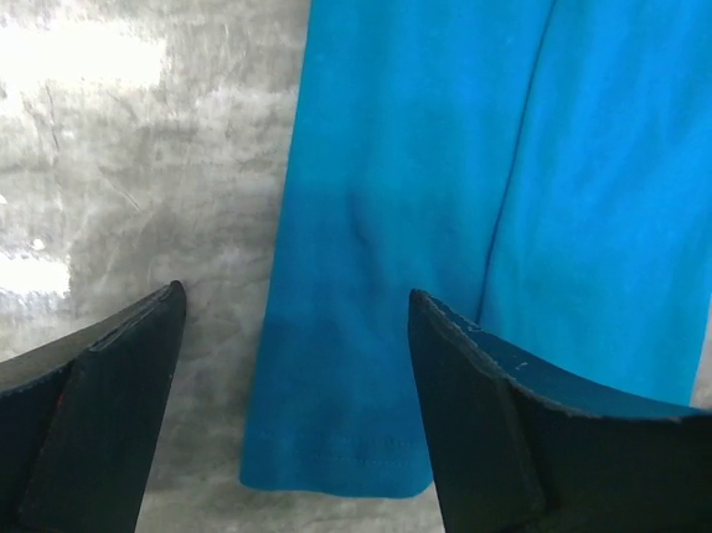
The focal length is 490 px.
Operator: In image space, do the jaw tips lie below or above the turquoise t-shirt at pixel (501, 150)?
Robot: below
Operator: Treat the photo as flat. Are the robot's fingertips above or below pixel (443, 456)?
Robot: above
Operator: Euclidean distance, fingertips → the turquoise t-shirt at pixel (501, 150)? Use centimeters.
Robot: 9.2 centimeters
